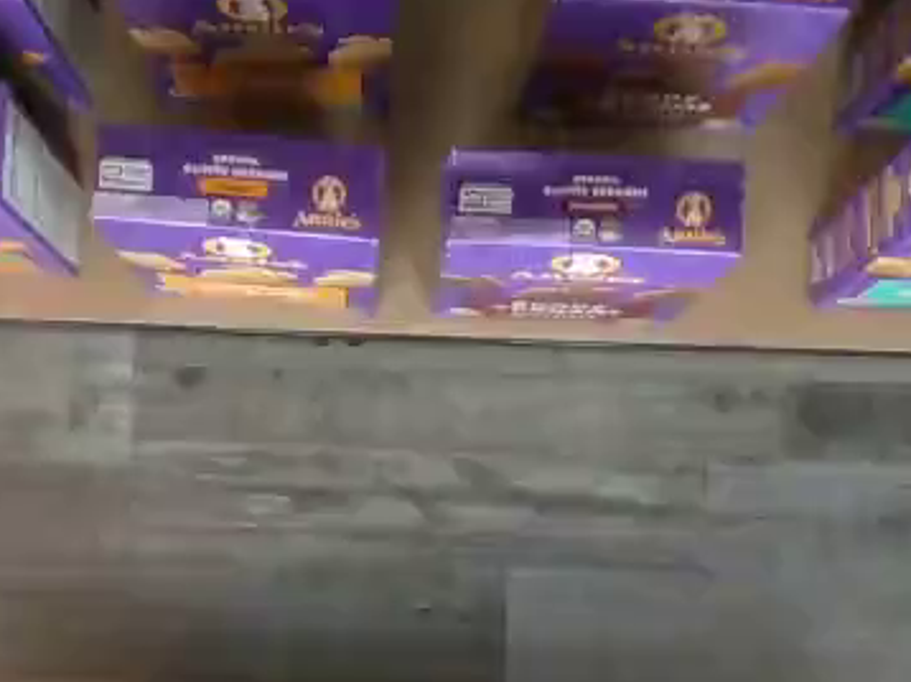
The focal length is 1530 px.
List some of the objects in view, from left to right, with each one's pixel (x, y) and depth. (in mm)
purple snack box: [199, 212], 726 mm
purple snack box: [528, 232], 724 mm

